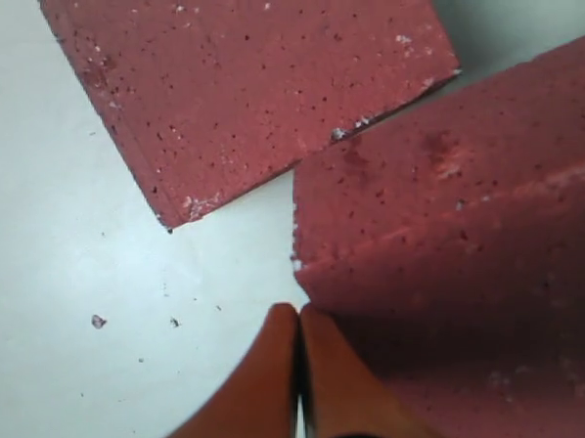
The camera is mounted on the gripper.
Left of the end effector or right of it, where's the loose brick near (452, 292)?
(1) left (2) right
(2) right

